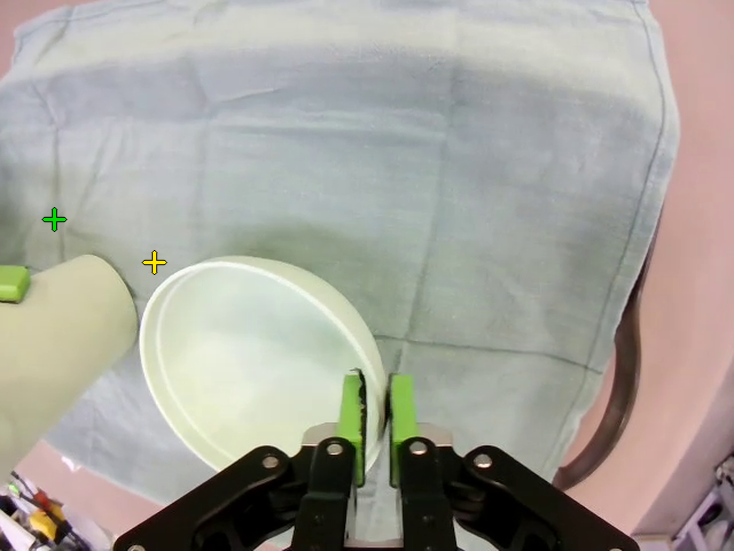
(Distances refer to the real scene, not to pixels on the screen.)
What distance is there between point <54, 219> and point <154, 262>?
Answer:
8.9 cm.
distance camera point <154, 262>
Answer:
20.7 cm.
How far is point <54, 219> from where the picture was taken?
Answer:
21.1 cm.
